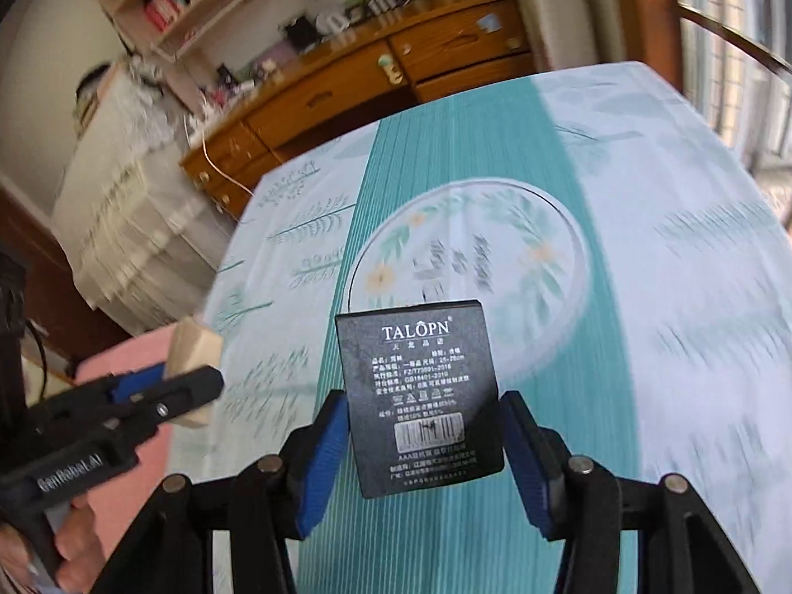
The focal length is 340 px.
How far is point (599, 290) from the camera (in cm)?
20.8
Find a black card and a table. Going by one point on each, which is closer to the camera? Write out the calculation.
Black card: at (421, 399), depth ≈ 10.9 cm
Table: at (703, 315), depth ≈ 16.7 cm
Compare the depths: 10.9 < 16.7
Closer to the camera: black card
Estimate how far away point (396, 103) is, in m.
0.82
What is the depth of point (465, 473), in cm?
10.6
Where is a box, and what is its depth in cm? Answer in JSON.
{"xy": [194, 348], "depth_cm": 14.4}
